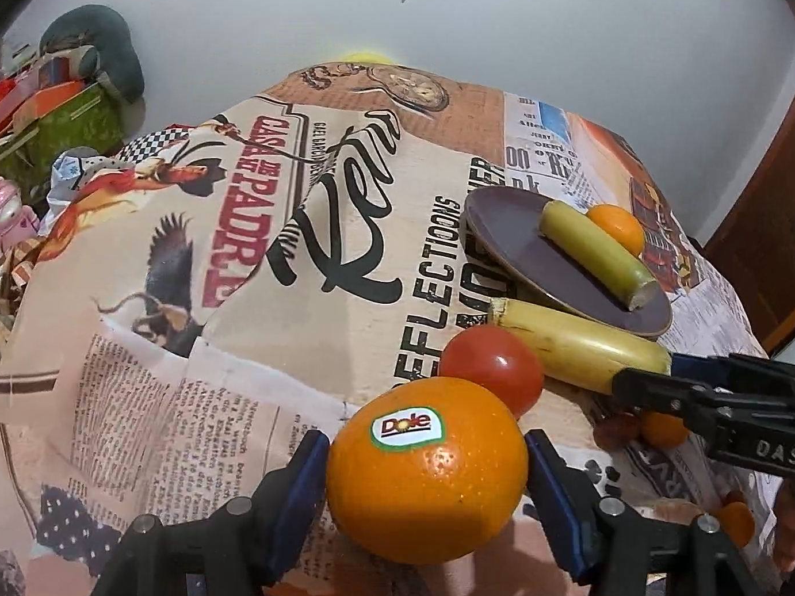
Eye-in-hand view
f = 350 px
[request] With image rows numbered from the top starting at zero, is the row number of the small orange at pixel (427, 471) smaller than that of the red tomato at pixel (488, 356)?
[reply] No.
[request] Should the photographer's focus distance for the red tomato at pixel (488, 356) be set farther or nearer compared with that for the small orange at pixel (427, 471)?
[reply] Farther.
